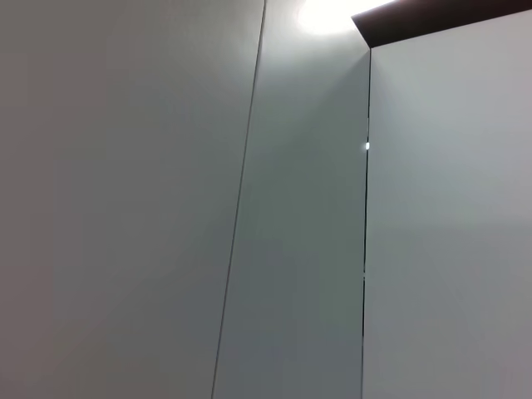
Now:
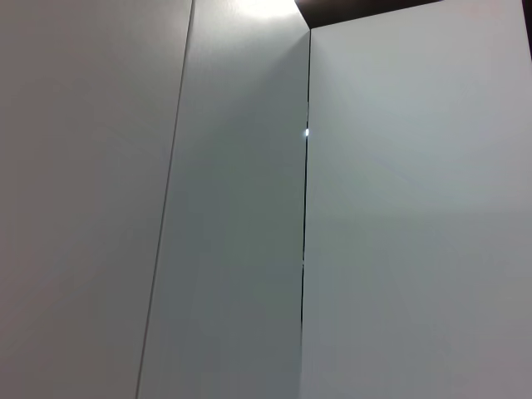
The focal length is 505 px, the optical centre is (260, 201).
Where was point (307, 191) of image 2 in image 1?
[368, 203]
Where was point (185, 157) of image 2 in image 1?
[253, 171]
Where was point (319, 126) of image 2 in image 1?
[379, 140]
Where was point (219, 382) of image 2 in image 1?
[284, 376]
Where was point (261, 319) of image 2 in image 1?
[323, 321]
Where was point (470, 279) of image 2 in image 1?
[530, 288]
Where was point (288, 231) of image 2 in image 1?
[349, 240]
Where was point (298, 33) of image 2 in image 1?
[358, 53]
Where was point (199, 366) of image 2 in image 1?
[266, 358]
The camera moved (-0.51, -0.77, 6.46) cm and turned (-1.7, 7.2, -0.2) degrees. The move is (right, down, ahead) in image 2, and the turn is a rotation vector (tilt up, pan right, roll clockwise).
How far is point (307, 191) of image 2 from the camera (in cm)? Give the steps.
In image 1: (368, 203)
Lens distortion: small
With the camera's turn undone = (368, 203) rotated by (1.7, -7.2, 0.2) degrees = (303, 188)
Disparity in x = 303 - 307 = -4 px, too small to triangulate
Estimated depth ≈ 98.0 cm
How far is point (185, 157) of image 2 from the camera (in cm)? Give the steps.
In image 1: (253, 171)
Lens distortion: small
With the camera's turn undone = (253, 171) rotated by (1.7, -7.2, 0.2) degrees = (189, 155)
Disparity in x = 189 - 185 = 4 px, too small to triangulate
Estimated depth ≈ 60.5 cm
